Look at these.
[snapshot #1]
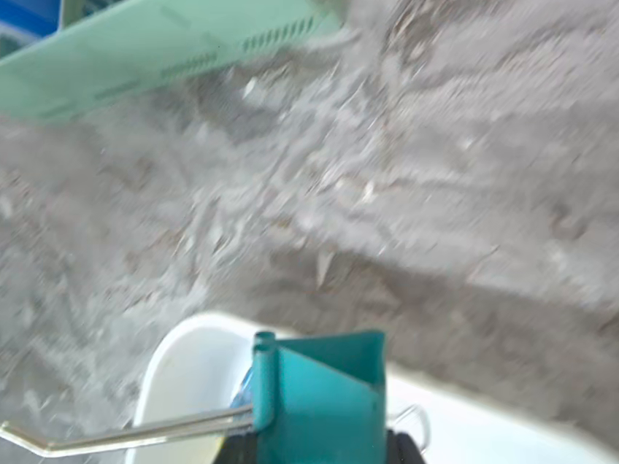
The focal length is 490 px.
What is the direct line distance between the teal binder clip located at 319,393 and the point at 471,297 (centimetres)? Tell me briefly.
Estimated: 18.4 cm.
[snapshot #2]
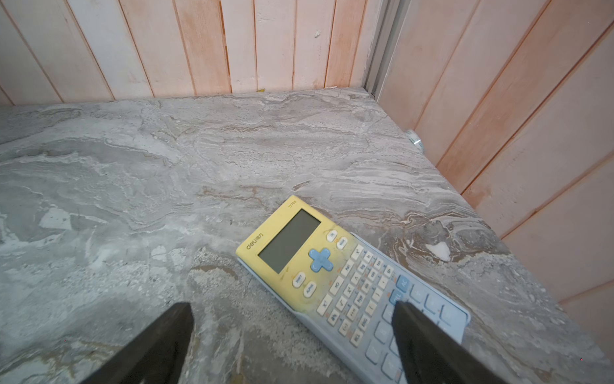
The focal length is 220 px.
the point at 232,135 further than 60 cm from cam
nope
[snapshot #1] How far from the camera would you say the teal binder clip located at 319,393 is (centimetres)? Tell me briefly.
The depth is 8.3 cm.
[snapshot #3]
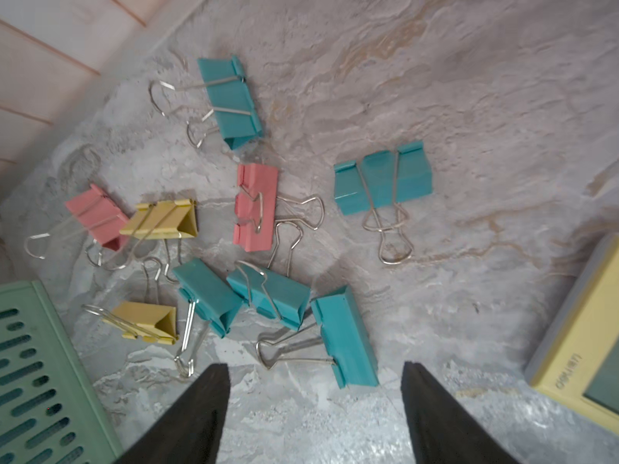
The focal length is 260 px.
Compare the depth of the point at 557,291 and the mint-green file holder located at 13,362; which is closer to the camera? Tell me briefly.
The closer one is the point at 557,291.
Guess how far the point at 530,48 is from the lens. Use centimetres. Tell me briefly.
Depth: 12.8 cm.
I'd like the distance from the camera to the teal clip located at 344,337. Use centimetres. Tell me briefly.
Around 15.2 cm.
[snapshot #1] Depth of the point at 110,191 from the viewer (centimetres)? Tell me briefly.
It's about 41.1 cm away.
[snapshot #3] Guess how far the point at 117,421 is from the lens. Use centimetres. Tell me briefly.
23.2 cm.
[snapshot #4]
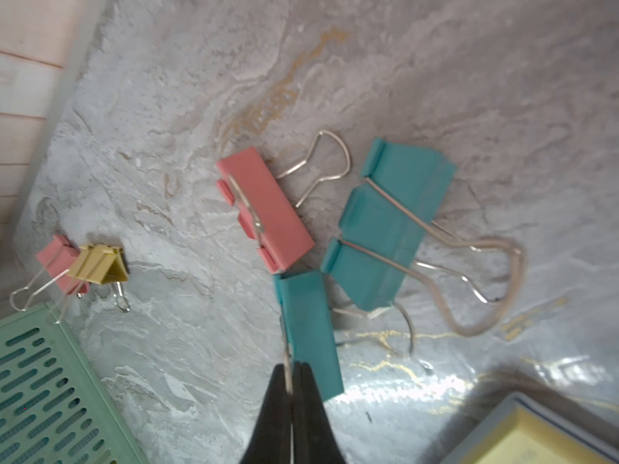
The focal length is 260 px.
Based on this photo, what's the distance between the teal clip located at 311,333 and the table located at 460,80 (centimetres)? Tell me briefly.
About 10.1 cm, straight-line.
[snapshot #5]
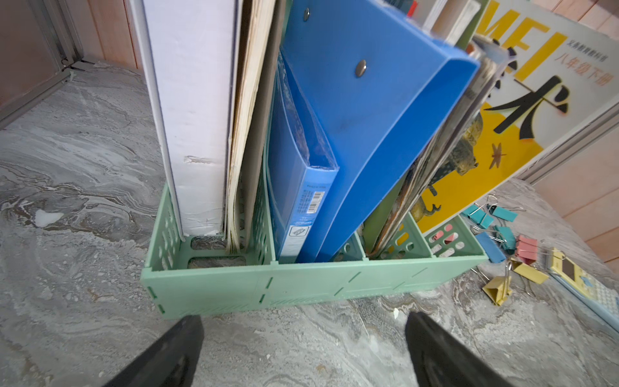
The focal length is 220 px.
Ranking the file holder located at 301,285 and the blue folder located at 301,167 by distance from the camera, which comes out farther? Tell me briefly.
The file holder, by depth.
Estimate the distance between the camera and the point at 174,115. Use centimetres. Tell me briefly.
I'd say 13.4 cm.
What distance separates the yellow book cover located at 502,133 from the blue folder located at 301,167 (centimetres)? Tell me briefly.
About 22.7 cm apart.
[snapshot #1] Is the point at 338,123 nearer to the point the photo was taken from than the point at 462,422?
nope
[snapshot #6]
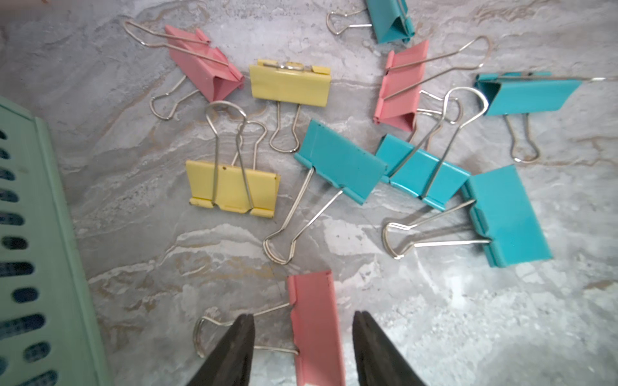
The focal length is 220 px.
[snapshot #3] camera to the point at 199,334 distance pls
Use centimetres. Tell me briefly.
The depth is 20.2 cm.
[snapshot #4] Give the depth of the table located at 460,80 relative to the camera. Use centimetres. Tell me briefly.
About 8.4 cm.
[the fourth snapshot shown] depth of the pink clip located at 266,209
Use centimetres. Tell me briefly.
Depth: 11.0 cm.
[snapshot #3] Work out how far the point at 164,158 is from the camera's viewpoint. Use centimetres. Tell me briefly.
Roughly 20.2 cm from the viewpoint.
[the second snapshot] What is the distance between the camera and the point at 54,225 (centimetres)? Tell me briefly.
Estimated at 19.0 cm.
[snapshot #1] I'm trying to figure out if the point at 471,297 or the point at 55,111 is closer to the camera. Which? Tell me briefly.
The point at 471,297.
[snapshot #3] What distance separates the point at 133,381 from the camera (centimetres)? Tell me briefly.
22.4 cm, roughly.
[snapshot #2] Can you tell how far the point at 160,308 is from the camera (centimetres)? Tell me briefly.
About 16.0 cm from the camera.
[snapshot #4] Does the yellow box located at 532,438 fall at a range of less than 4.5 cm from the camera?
nope
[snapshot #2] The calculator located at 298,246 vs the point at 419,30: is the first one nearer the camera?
yep
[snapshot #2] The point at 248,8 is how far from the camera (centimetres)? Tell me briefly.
Around 33.1 cm.
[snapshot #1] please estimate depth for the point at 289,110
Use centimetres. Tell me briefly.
I'd estimate 32.1 cm.
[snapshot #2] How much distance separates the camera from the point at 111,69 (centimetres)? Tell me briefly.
Roughly 33.7 cm from the viewpoint.
